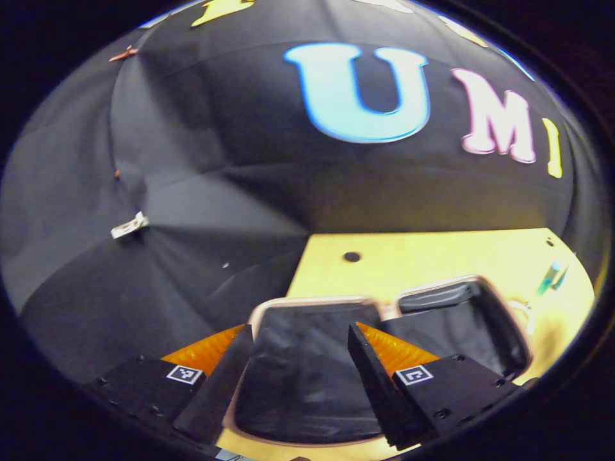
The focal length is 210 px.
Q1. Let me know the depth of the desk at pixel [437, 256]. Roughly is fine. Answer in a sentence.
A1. From the lens, the desk at pixel [437, 256] is about 52 cm away.

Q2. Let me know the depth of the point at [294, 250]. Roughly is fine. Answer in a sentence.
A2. From the lens, the point at [294, 250] is about 72 cm away.

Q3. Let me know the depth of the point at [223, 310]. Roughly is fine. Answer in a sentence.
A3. From the lens, the point at [223, 310] is about 55 cm away.

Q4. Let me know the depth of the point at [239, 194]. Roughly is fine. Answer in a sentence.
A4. From the lens, the point at [239, 194] is about 56 cm away.

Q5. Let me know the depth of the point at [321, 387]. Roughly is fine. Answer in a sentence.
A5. From the lens, the point at [321, 387] is about 20 cm away.

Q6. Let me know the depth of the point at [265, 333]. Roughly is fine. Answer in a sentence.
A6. From the lens, the point at [265, 333] is about 29 cm away.

